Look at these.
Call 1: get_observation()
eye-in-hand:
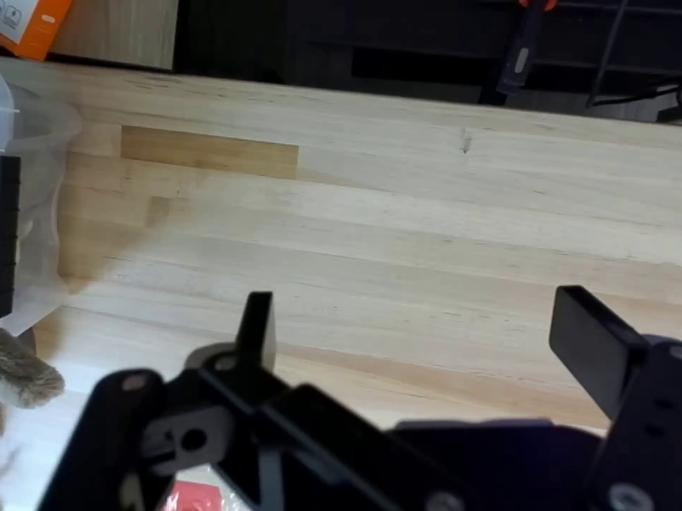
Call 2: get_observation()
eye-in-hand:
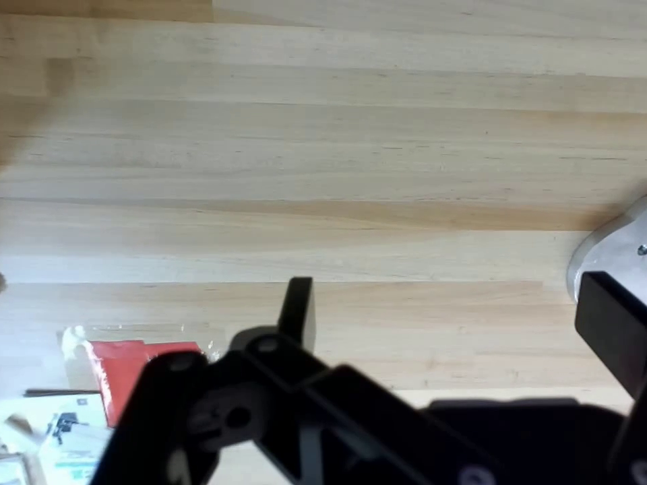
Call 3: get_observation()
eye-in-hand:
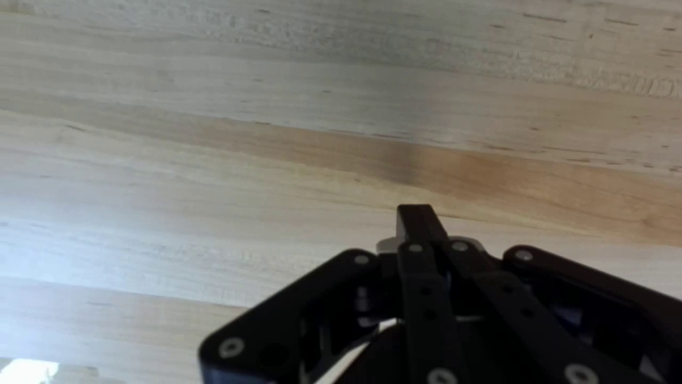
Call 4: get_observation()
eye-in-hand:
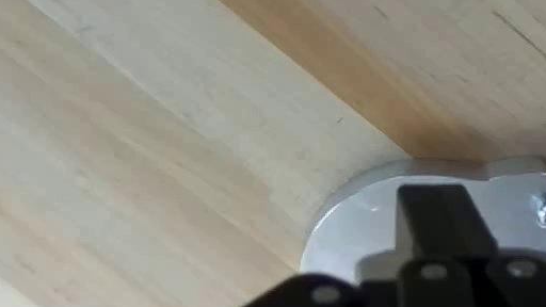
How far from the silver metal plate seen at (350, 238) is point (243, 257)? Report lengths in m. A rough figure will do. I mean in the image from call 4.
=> approximately 0.07 meters
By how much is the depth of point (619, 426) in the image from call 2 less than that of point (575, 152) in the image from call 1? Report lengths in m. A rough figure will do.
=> 0.39 meters
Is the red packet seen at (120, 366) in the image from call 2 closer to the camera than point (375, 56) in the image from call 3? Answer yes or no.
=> no
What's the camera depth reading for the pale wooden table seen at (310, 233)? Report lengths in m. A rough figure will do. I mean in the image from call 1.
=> approximately 0.52 meters
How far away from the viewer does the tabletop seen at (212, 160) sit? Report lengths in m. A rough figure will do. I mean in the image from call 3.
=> approximately 0.18 meters
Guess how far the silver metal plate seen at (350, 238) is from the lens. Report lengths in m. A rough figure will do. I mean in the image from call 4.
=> approximately 0.42 meters
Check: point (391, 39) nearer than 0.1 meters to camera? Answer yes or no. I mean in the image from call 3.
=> no
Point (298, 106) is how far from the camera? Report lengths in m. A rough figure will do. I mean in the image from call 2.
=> approximately 0.48 meters
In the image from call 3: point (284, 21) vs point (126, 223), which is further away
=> point (126, 223)
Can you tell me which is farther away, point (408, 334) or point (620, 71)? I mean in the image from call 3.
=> point (620, 71)
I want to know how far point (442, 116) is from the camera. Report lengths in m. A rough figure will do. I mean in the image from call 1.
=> approximately 0.48 meters
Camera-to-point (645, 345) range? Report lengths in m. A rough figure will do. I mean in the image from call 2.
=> approximately 0.12 meters
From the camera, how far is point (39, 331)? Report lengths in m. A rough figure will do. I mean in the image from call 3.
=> approximately 0.22 meters
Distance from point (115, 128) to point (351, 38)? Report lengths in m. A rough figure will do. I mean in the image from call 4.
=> approximately 0.14 meters
